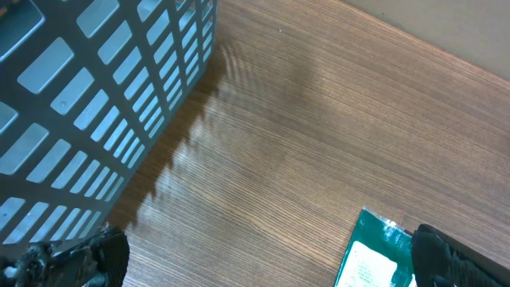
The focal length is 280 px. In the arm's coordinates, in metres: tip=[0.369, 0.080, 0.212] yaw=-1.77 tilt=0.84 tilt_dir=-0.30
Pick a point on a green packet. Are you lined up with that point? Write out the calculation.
Green packet: at (375, 270)
Going straight down, the gripper lands at: (248, 248)
Error right in the image ≈ 0.141 m
Error up in the image ≈ -0.022 m
Image right, in the arm's axes = (cos(yaw), sin(yaw)) = (cos(-1.77), sin(-1.77)) = (-0.198, -0.980)
Image up, in the arm's axes = (-sin(yaw), cos(yaw)) = (0.980, -0.198)
Move = error right × image right + error up × image up = 0.141 × (-0.198, -0.980) + (-0.022) × (0.980, -0.198) = (-0.049, -0.134) m
Goal = tip + move = (0.369, 0.080) + (-0.049, -0.134) = (0.320, -0.054) m
Distance to move = √((-0.049)² + (-0.134)²) = 0.143 m
Lined up (within 0.02 m)? 0.143 ≥ 0.02, so no
